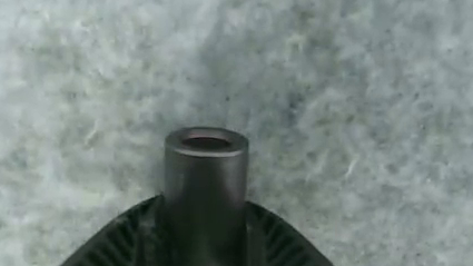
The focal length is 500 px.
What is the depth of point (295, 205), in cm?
12.8
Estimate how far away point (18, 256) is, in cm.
12.9
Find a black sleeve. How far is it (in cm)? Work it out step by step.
Location: (206, 168)
Edges: (165, 212), (244, 212)
Size in pixels = 244 - 165 = 79 px
Physical size: about 1.8 cm
Distance = focal length * physical size / size in pixels = 500 * 1.8 / 79 = 11.4 cm
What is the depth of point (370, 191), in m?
0.128
